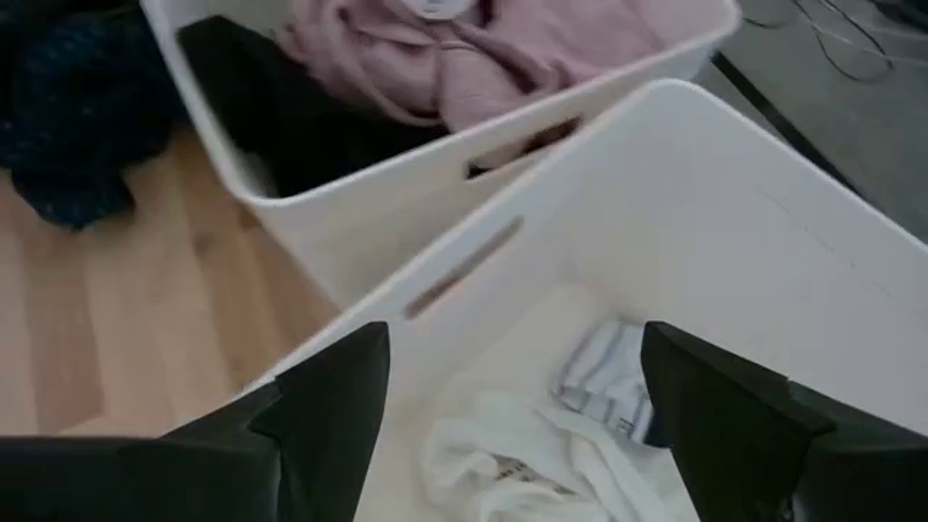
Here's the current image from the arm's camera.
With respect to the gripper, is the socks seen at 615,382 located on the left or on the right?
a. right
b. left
a
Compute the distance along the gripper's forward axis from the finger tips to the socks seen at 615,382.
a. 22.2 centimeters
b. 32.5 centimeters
a
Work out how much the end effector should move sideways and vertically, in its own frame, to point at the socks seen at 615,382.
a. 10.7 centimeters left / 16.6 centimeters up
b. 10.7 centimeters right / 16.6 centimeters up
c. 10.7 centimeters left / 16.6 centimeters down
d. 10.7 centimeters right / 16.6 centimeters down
d
